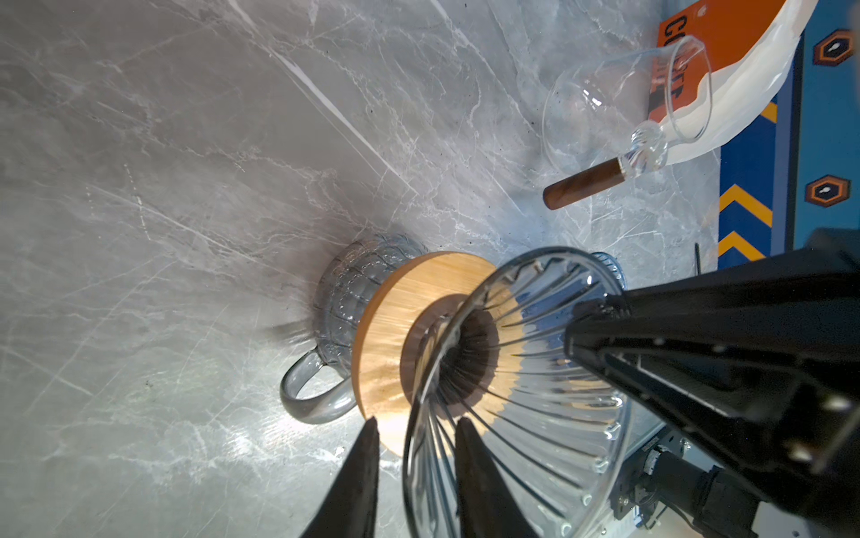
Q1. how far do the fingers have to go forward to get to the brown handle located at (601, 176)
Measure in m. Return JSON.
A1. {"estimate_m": 0.191}

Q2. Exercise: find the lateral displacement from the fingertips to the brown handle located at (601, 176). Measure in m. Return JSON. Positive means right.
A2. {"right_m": 0.155}

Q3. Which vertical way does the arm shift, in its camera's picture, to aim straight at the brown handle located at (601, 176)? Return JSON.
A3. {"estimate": "up"}

